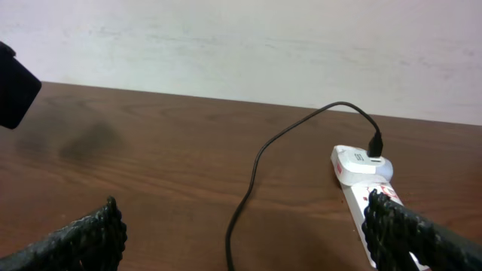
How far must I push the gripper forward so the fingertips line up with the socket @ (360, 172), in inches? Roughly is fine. 8
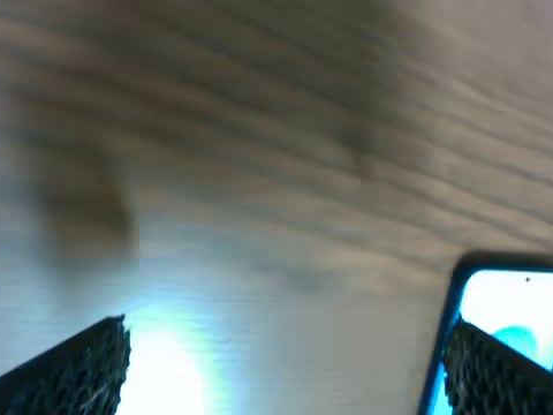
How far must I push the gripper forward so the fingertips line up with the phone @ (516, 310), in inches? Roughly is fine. 2
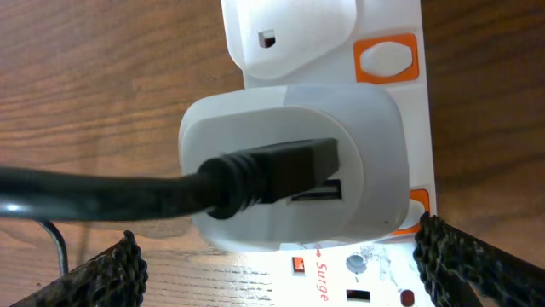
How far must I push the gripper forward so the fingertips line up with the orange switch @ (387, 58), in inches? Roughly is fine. 1
